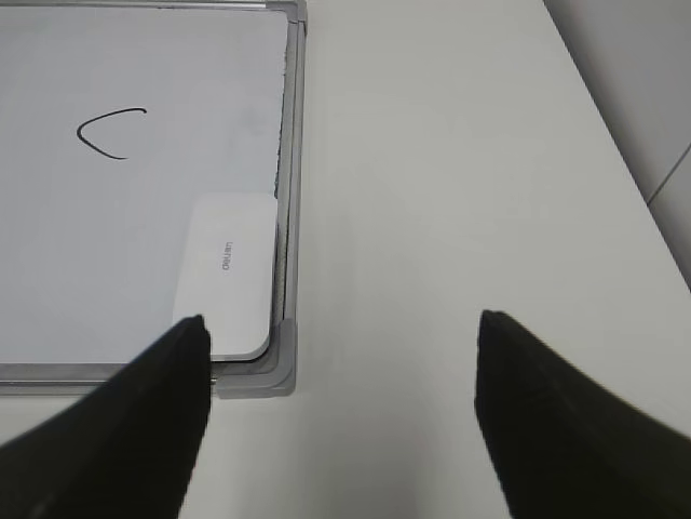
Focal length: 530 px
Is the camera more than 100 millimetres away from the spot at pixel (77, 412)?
Nope.

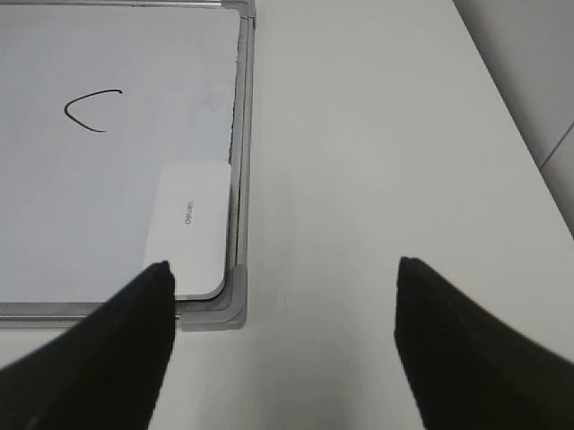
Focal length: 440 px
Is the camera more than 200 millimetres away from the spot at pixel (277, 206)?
Yep.

